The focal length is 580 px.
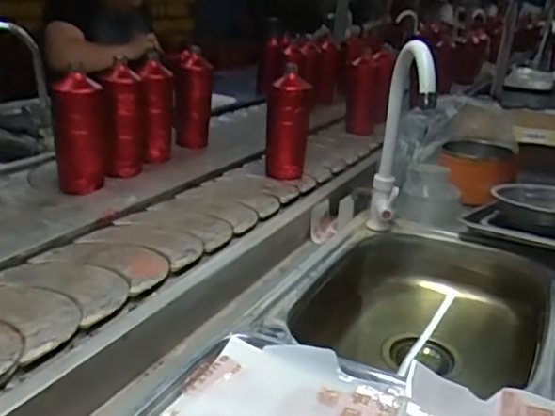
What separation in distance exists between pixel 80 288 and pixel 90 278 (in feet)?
0.10

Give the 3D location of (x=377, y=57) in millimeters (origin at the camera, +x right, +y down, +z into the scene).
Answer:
(294, -440, 1714)

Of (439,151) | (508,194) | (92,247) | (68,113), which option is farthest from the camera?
(439,151)

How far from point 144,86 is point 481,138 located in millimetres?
748

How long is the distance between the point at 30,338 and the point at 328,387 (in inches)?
12.07

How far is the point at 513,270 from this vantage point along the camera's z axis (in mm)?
981

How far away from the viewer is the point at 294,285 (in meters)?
0.80

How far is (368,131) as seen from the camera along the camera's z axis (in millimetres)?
1673

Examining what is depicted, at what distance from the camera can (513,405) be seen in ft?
1.77

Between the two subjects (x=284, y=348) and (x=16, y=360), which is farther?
(x=284, y=348)

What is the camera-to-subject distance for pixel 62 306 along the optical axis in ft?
2.18

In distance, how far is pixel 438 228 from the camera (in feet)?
3.28

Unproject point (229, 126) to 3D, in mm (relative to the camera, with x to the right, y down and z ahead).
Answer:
(-131, -220, 1583)

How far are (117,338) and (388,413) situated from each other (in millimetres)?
278

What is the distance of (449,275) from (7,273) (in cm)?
71.7

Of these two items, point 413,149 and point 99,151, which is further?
point 413,149

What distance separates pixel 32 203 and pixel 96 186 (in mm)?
107

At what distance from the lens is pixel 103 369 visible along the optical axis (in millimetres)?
598

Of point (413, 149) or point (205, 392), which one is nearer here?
point (205, 392)

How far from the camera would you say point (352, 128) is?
1.67m

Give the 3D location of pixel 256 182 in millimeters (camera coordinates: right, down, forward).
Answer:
(-42, -51, 1150)

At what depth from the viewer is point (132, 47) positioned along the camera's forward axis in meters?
2.05

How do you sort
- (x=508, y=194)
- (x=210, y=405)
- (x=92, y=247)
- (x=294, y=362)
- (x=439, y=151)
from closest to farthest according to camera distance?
(x=210, y=405), (x=294, y=362), (x=92, y=247), (x=508, y=194), (x=439, y=151)
